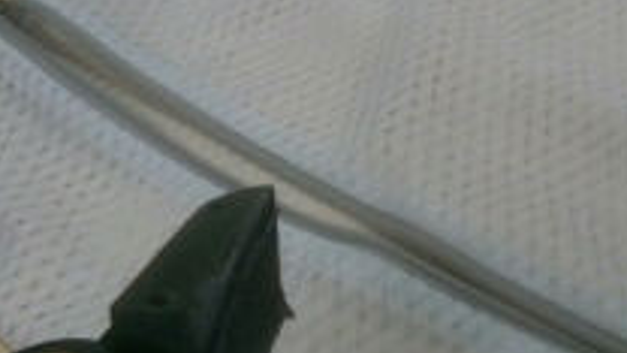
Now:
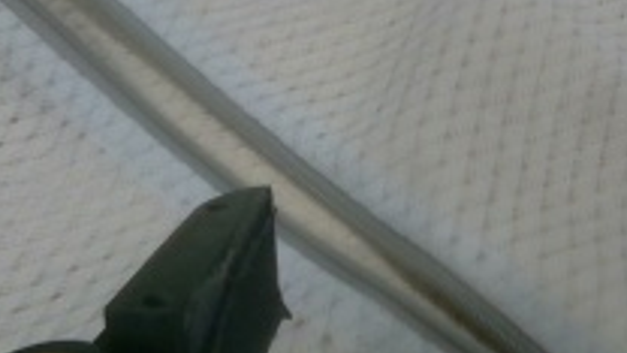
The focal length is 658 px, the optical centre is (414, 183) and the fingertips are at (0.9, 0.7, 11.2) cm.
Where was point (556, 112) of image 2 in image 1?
[488, 112]
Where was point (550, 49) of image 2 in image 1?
[478, 69]
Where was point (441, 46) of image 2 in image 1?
[397, 77]
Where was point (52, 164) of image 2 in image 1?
[123, 203]
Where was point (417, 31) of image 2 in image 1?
[379, 71]
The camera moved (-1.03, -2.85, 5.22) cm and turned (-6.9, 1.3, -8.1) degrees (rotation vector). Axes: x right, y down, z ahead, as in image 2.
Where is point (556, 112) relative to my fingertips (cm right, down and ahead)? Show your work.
In image 1: (488, 112)
Lens distortion: small
Without the rotation = (488, 112) rotated by (6.9, -1.3, 8.1) degrees = (489, 41)
Parallax in y = 41 - 112 = -71 px
Pixels from centre = 41 - 183 = -142 px
Depth = (focal length * move down - pixels from centre * move ahead) / parallax = (658 * (-2.85) - (-142) * 5.22) / (-71) = (-1875.3 - (-741.24)) / (-71) = -1134.06 / (-71) = 16.0 cm
Right of the camera = (x - centre x) * depth / focal length = (556 - 414) * 16.0 / 658 = 3.5 cm
Down from the camera = (y - centre y) * depth / focal length = (112 - 183) * 16.0 / 658 = -1.7 cm
From the fingertips = (right, down, depth) - fingertips = (3.5, -1.7, 16.0) - (0.9, 0.7, 11.2) = (2.6, -2.4, 4.8) cm
Between the fingers? no
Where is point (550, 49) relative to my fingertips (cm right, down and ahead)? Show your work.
In image 1: (478, 69)
Lens distortion: small
Without the rotation = (478, 69) rotated by (6.9, -1.3, 8.1) degrees = (486, -5)
Parallax in x = 486 - 550 = -64 px
Pixels from centre = 486 - 414 = 72 px
Depth = (focal length * move right - pixels from centre * move ahead) / parallax = (658 * (-1.03) - 72 * 5.22) / (-64) = (-677.74 - 375.84) / (-64) = -1053.58 / (-64) = 16.5 cm
Right of the camera = (x - centre x) * depth / focal length = (550 - 414) * 16.5 / 658 = 3.4 cm
Down from the camera = (y - centre y) * depth / focal length = (49 - 183) * 16.5 / 658 = -3.4 cm
From the fingertips = (right, down, depth) - fingertips = (3.4, -3.4, 16.5) - (0.9, 0.7, 11.2) = (2.5, -4.1, 5.3) cm
Between the fingers? no
